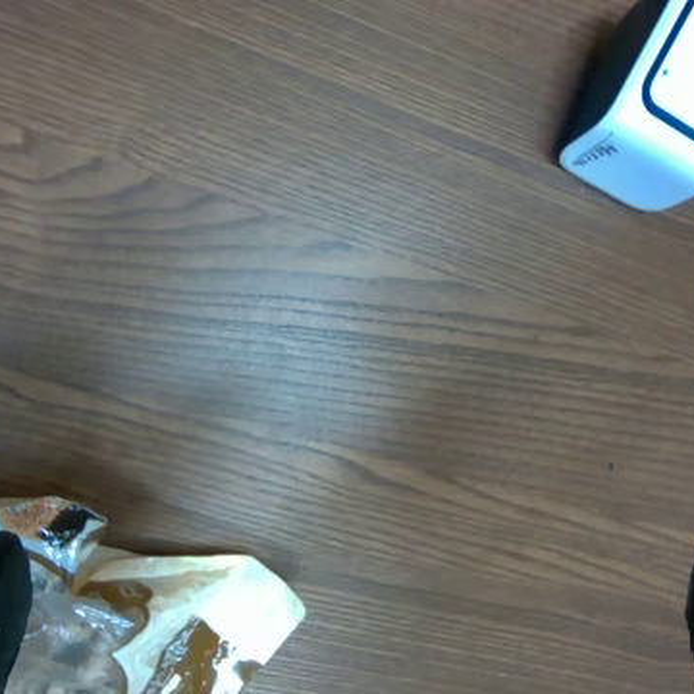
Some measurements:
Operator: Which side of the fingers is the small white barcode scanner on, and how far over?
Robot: Roughly 0.199 meters right.
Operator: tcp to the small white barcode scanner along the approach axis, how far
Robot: 0.331 meters forward.
